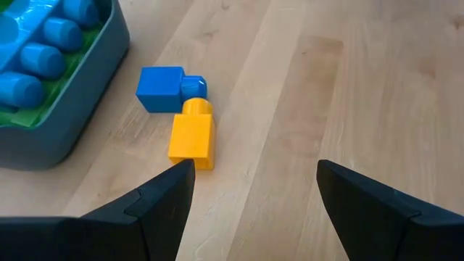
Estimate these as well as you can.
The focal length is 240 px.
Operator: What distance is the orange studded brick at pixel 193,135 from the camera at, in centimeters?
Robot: 18.5
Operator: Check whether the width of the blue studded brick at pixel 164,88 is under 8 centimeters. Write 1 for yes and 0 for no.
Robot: 1
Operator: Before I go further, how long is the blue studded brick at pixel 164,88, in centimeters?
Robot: 6.1
